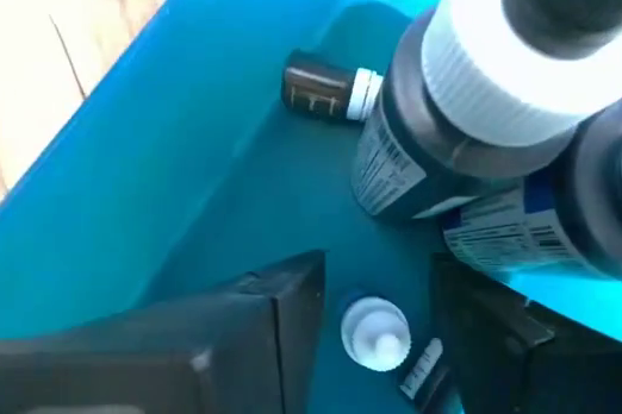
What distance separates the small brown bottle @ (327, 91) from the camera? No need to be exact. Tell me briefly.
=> About 13 centimeters.
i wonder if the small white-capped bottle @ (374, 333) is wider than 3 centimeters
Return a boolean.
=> False
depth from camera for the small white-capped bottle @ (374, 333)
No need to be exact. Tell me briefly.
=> About 10 centimeters from the camera.
